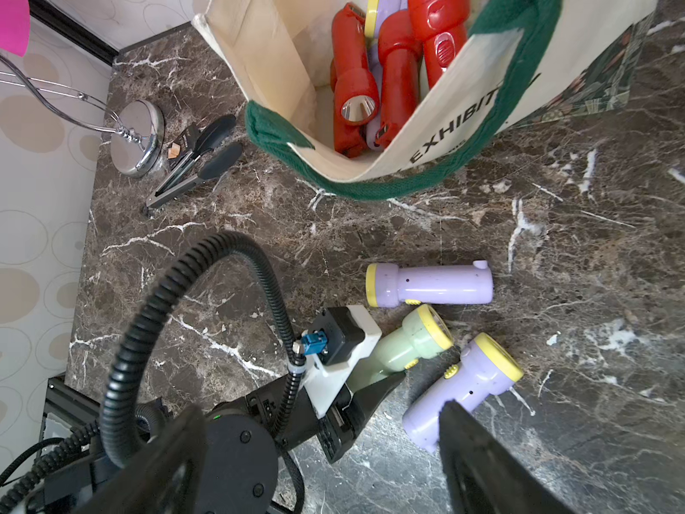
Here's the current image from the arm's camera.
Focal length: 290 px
Question: As seen in the photo, which lies farther from the camera: the surface at 239,225 or the surface at 151,226?
A) the surface at 151,226
B) the surface at 239,225
Answer: A)

Question: How far is the surface at 423,361 from me, looking through this camera?
A) 327 mm
B) 218 mm
C) 145 mm
Answer: A)

Question: What's the distance to the surface at 352,491 from the camera position?
A) 710 mm
B) 342 mm
Answer: B)

Question: Please tell me the depth of the surface at 103,307 as seen from the camera.
A) 118 mm
B) 256 mm
C) 55 mm
D) 555 mm
Answer: D)

Question: Camera distance of the surface at 535,374?
A) 151 mm
B) 290 mm
Answer: B)

